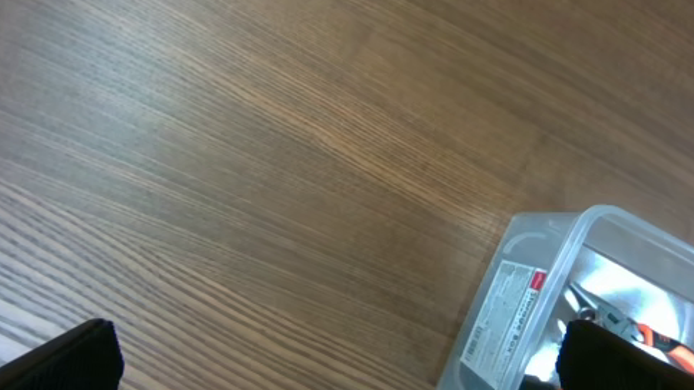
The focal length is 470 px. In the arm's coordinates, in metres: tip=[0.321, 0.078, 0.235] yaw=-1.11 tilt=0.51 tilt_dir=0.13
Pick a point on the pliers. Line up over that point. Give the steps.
Pliers: at (595, 310)
Spot straight below the gripper: (280, 231)
Offset right in the picture ≈ 0.264 m
Offset up in the picture ≈ -0.067 m
Picture right, in the arm's axes = (cos(yaw), sin(yaw)) = (cos(-1.11), sin(-1.11)) = (0.445, -0.896)
Picture up, in the arm's axes = (-sin(yaw), cos(yaw)) = (0.896, 0.445)
Move = offset right · picture right + offset up · picture up = 0.264 · (0.445, -0.896) + (-0.067) · (0.896, 0.445) = (0.057, -0.266) m
Target = tip + move = (0.321, 0.078) + (0.057, -0.266) = (0.378, -0.188) m
Length of the move = √(0.057² + (-0.266)²) = 0.272 m
Lined up already (within 0.02 m)? 0.272 ≥ 0.02, so no
